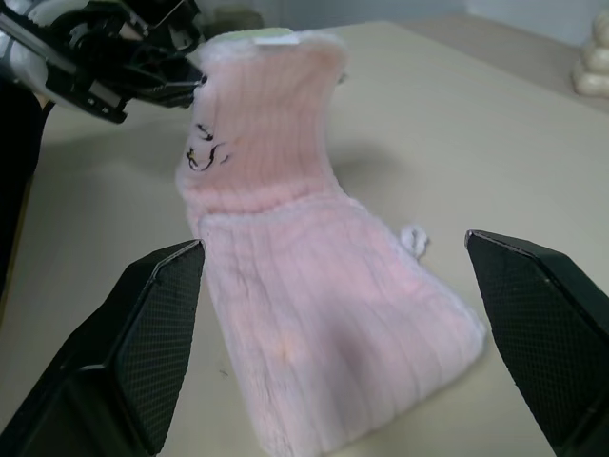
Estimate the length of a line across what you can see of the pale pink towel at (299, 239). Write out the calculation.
Real span ≈ 21.1 cm
Opposite edges: (204, 48), (389, 420)
Span in the image = √((389 − 204)² + (420 − 48)²) = 415 px
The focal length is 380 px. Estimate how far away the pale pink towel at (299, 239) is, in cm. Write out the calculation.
Distance = focal length × real span ÷ span in the image = 380 × 21.1 ÷ 415 = 19.3 cm
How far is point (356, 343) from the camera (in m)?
0.204
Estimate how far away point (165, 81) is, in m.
0.194
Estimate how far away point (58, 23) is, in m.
0.214
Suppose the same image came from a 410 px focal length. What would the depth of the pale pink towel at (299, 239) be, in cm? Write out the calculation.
Distance = focal length × real span ÷ span in the image = 410 × 21.1 ÷ 415 = 20.8 cm
